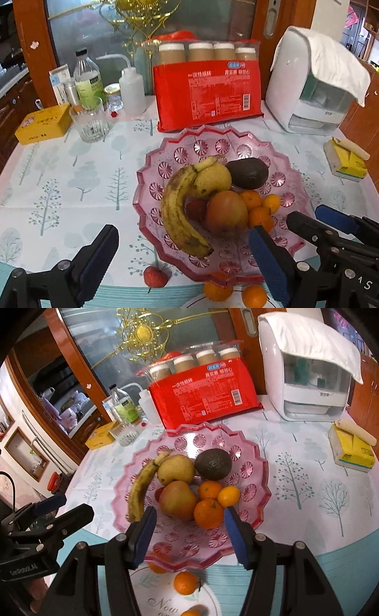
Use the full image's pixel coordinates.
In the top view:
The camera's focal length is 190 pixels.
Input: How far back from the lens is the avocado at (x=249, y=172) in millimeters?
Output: approx. 293 mm
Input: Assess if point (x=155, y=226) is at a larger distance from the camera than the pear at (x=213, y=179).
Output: no
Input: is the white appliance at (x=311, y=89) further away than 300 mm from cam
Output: yes
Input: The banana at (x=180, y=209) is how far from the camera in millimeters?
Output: approx. 234 mm
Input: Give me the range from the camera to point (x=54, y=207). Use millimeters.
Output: approx. 279 mm
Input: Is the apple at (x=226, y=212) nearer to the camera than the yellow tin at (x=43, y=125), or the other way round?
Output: the apple
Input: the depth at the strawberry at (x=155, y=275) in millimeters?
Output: approx. 200 mm
